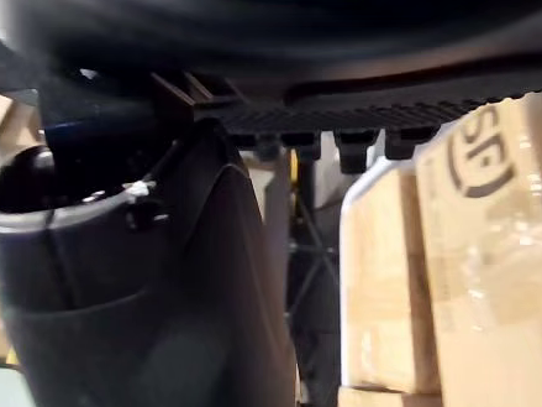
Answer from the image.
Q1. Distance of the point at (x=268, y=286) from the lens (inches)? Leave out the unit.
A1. 2.9

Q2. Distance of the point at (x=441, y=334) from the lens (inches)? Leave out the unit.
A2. 11.4

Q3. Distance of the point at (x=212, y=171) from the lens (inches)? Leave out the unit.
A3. 2.4

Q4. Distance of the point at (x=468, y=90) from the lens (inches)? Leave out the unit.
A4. 2.5

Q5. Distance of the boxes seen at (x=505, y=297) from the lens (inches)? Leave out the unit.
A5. 9.4

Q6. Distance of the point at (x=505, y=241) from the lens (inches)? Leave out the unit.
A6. 9.6

